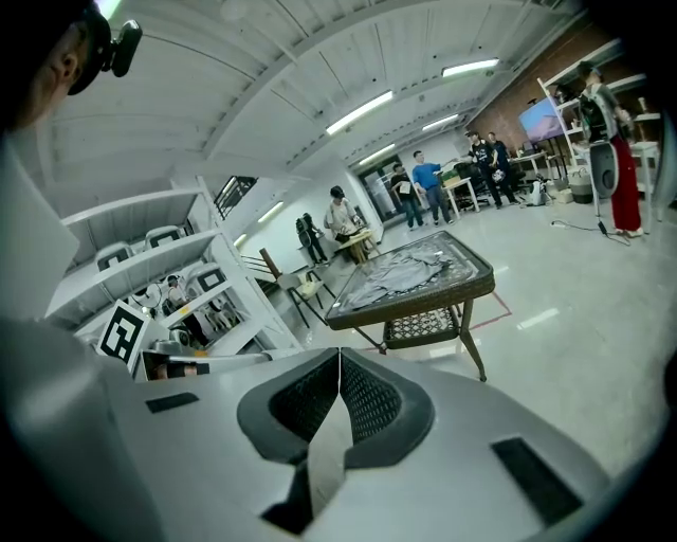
viewer distance to the point at [467, 197]: 3.14 metres
the point at [199, 254] → the point at [223, 173] length: 1.46 metres
the point at [350, 185] depth (from camera): 4.21 metres
depth of the point at [223, 173]: 1.86 metres
the point at [199, 254] distance to camera: 1.30 metres
greater camera distance (the point at [319, 175], the point at [293, 147]): the point at [319, 175]
